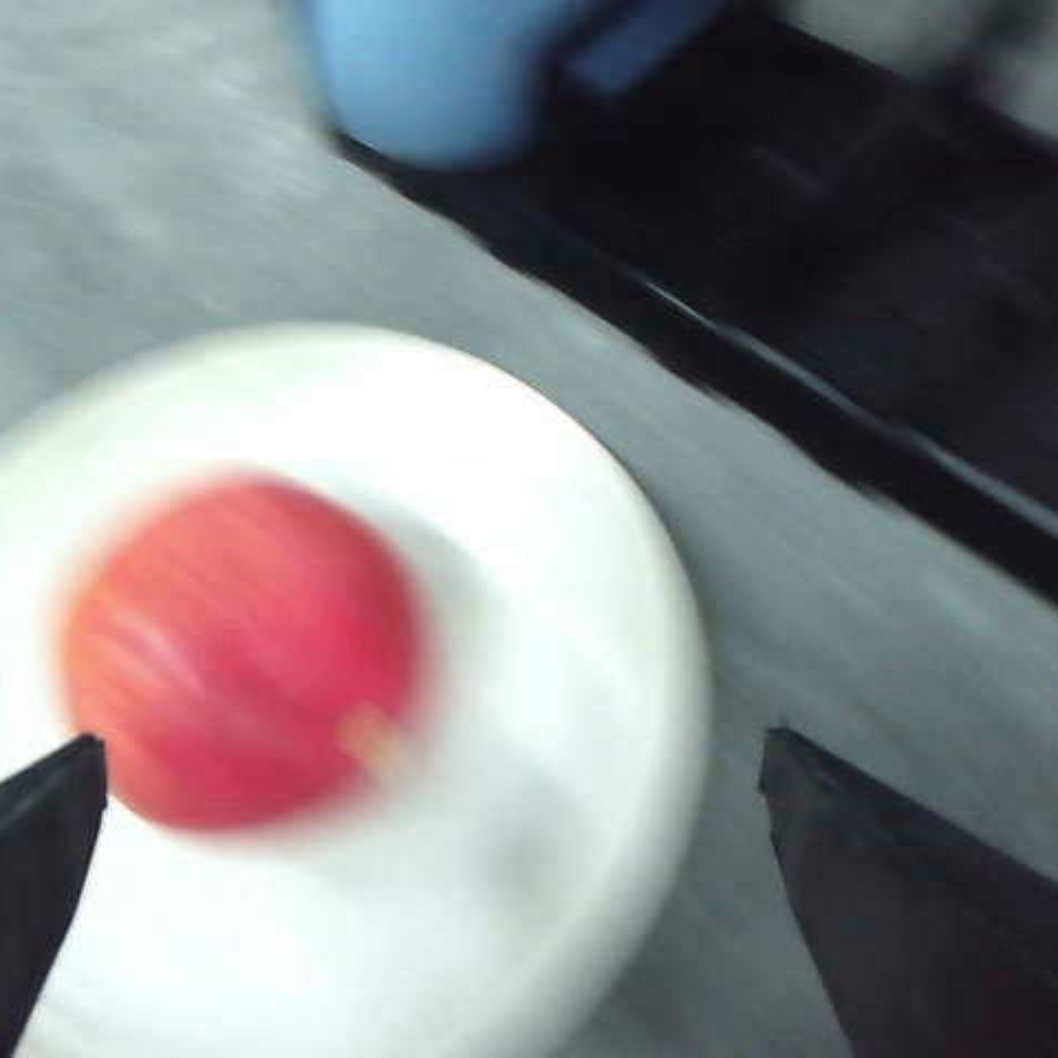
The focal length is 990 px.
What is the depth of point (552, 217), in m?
0.281
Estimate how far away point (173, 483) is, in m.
0.289
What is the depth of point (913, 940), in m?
0.092
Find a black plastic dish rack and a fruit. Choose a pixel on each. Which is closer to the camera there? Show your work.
Black plastic dish rack: pixel (836, 241), depth ≈ 25.8 cm
Fruit: pixel (243, 644), depth ≈ 19.8 cm
Comparison: 19.8 < 25.8
Closer to the camera: fruit
